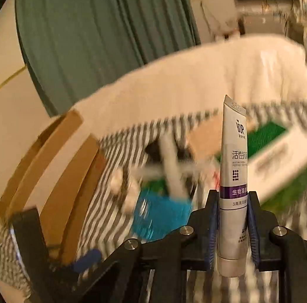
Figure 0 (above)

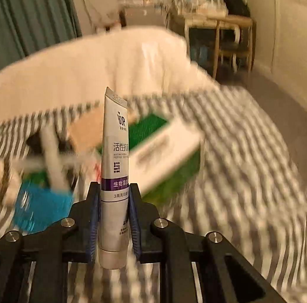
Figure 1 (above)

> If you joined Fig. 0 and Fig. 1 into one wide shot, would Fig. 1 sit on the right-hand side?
Yes
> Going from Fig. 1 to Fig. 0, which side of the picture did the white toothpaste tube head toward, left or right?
Right
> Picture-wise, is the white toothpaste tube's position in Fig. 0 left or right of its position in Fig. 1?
Right
